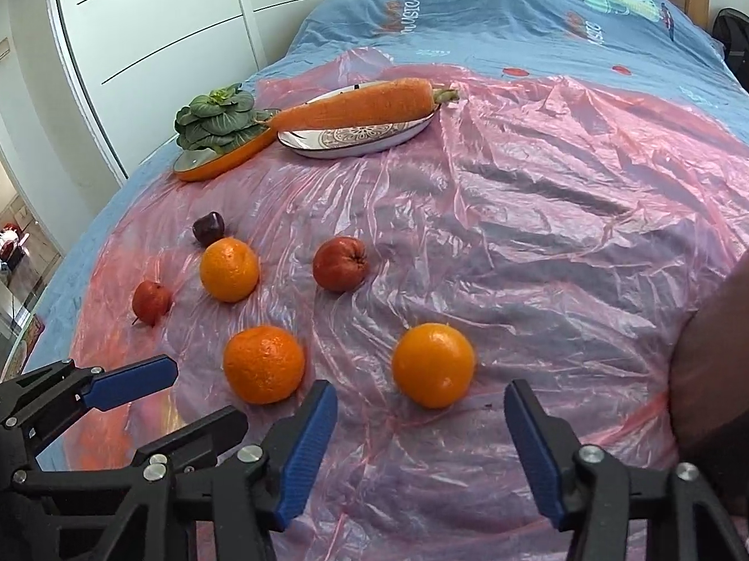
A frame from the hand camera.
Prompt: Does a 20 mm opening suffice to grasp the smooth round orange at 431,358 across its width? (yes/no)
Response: no

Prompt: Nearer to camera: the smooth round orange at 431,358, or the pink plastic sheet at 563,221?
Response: Pretty sure it's the smooth round orange.

